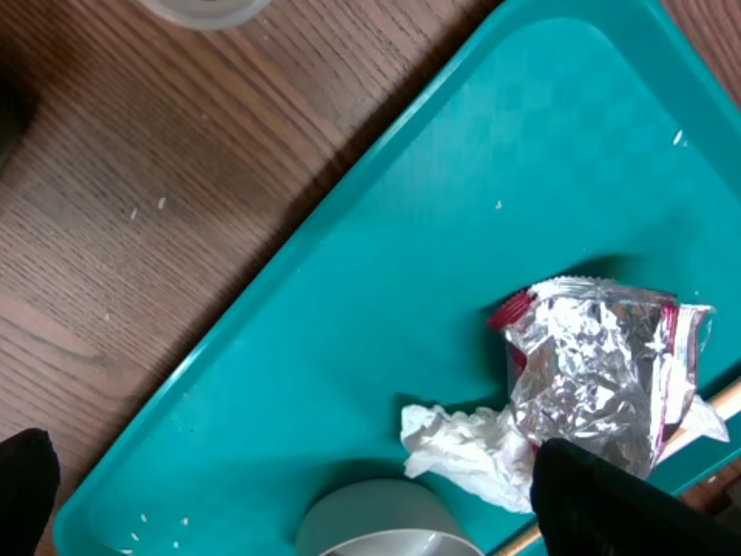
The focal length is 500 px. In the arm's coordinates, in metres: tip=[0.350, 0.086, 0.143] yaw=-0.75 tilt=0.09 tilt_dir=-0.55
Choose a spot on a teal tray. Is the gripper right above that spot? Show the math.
Teal tray: at (530, 179)
Where the gripper would land: (267, 213)
Offset right in the image ~ 0.120 m
Offset up in the image ~ 0.016 m
Image right, in the arm's axes = (cos(yaw), sin(yaw)) = (cos(-0.75), sin(-0.75)) = (0.732, -0.682)
Image up, in the arm's axes = (-sin(yaw), cos(yaw)) = (0.682, 0.732)
Move = offset right * image right + offset up * image up = 0.120 * (0.732, -0.682) + 0.016 * (0.682, 0.732) = (0.099, -0.070) m
Goal = tip + move = (0.350, 0.086) + (0.099, -0.070) = (0.449, 0.016) m
Length of the move = sqrt(0.099**2 + (-0.070)**2) = 0.121 m
Lined up (within 0.02 m)? 0.121 >= 0.02, so no
